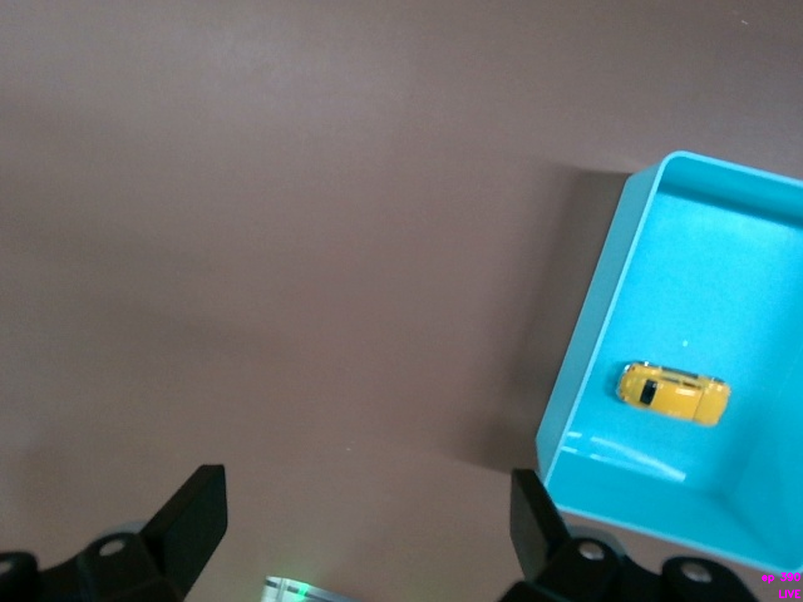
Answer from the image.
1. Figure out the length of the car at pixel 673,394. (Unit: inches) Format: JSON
{"result_in": 4.1}
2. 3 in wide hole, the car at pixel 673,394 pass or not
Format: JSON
{"result": true}
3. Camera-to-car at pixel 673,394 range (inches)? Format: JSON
{"result_in": 18.7}
